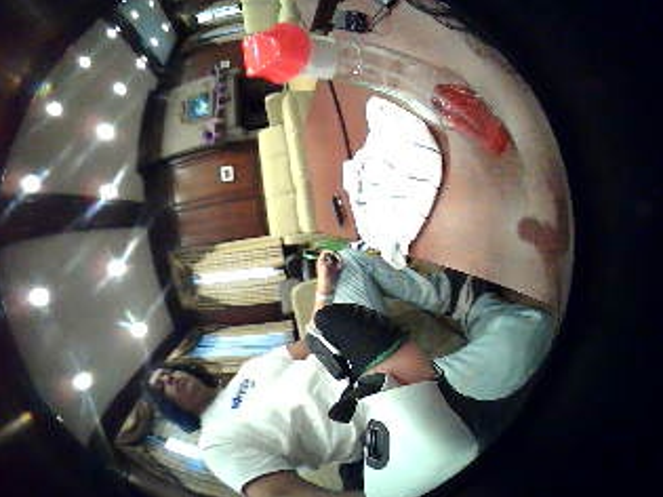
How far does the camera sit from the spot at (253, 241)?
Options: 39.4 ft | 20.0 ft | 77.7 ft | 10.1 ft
10.1 ft

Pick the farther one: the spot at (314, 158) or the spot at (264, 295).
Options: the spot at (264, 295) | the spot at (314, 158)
the spot at (264, 295)

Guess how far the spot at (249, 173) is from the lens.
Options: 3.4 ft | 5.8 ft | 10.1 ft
10.1 ft

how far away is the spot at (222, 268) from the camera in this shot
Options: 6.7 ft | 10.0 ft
10.0 ft

